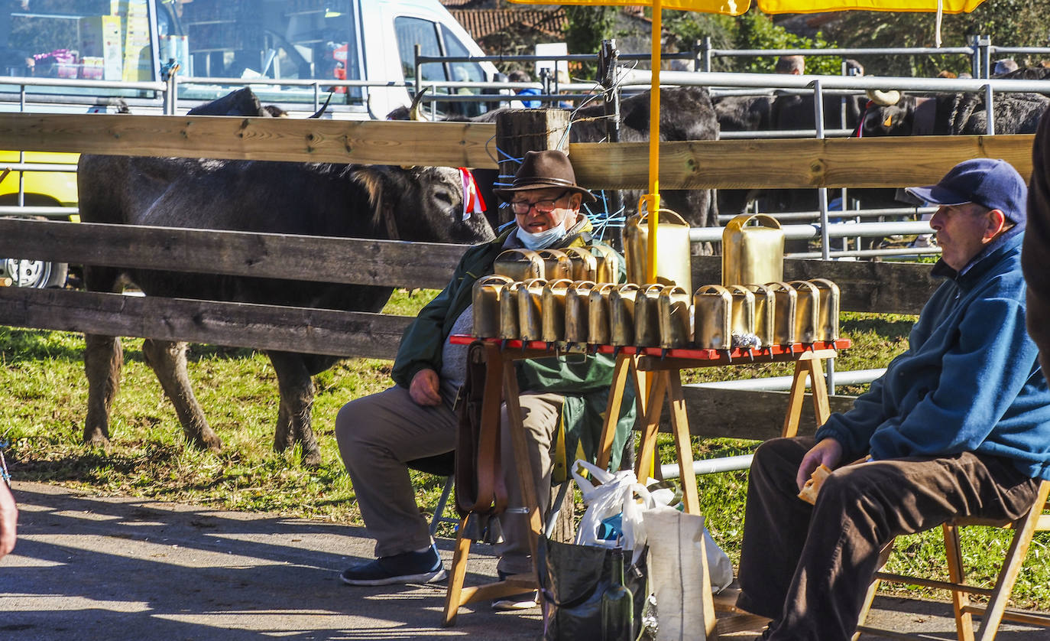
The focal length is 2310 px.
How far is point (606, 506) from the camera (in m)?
6.54
